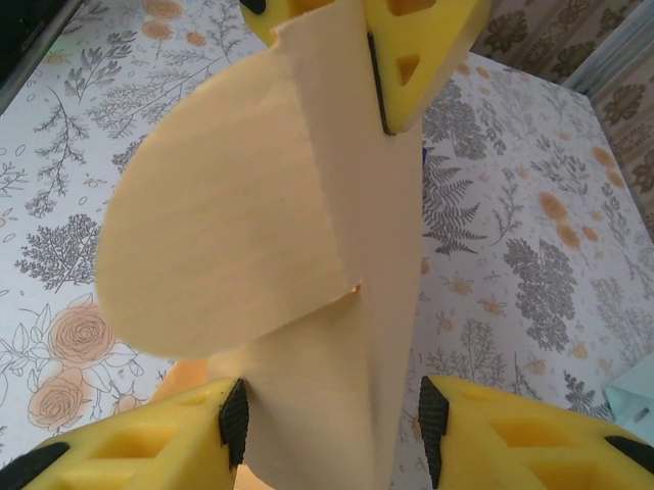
- Which is nearer to us in this shot, the spot at (488,352) or the spot at (581,420)?
- the spot at (581,420)
- What is the true 3D distance from the spot at (324,444) to the spot at (457,388)?
- 3.0 cm
- Report the depth value at the spot at (324,444).
- 8.2 cm
- Say which is nearer to the lens: the spot at (634,101) or the spot at (203,401).
- the spot at (203,401)
- The spot at (581,420) and the spot at (488,352): distance?
- 29.5 cm
